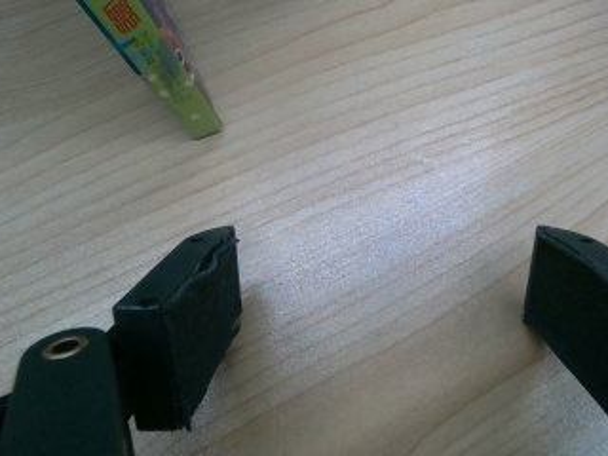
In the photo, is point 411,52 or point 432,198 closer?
point 432,198

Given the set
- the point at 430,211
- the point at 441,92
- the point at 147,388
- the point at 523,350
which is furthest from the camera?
the point at 441,92

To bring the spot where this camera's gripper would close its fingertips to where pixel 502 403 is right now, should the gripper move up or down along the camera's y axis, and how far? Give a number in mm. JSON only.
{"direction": "down", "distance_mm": 32}

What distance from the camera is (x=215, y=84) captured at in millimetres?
148

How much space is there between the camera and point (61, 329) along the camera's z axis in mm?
108

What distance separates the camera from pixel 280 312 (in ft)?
0.344

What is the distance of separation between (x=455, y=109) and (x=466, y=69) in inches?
0.82

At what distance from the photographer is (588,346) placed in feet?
0.216

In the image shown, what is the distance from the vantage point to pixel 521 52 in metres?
0.145

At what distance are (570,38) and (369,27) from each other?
3.00 inches

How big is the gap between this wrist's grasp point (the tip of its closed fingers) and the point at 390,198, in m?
0.018

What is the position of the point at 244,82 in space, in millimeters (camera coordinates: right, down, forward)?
(-21, -51, 147)

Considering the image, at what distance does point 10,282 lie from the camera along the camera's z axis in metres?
0.117

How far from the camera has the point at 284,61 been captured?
0.151m

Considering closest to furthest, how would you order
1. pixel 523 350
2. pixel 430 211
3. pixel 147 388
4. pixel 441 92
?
pixel 147 388 < pixel 523 350 < pixel 430 211 < pixel 441 92

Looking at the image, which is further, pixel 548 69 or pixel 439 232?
pixel 548 69

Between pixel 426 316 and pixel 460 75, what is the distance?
9.0 centimetres

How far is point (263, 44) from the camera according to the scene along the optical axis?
0.515 ft

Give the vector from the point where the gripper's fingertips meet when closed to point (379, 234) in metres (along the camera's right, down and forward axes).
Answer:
(0.000, -0.006, 0.001)

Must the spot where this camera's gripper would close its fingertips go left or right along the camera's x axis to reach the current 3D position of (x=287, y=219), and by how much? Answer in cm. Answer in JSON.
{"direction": "left", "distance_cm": 2.5}

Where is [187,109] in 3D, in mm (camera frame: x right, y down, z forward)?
(-34, -34, 123)

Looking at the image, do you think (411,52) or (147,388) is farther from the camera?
(411,52)

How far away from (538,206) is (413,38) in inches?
3.18

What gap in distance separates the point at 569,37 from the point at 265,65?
11.5cm

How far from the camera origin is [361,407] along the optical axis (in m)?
0.092

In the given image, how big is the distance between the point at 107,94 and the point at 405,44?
0.355 ft

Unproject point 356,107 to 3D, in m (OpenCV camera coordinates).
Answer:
(0.018, -0.040, 0.137)
